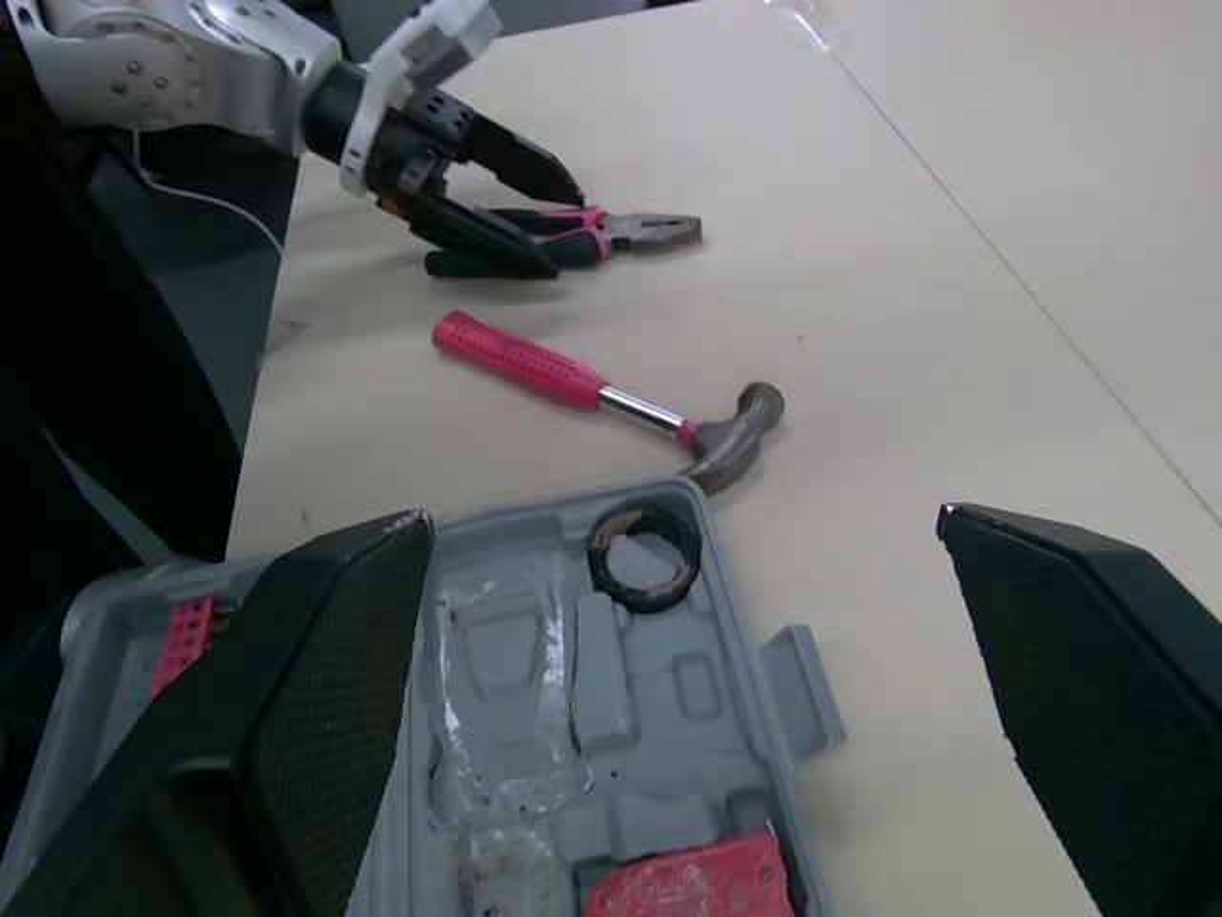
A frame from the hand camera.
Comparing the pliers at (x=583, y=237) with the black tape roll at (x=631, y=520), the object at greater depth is the pliers.
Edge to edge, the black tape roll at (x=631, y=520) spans 4.3cm.
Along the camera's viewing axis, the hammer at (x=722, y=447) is 31.7cm out.
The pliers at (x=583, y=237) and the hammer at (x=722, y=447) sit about 16.6cm from each other.
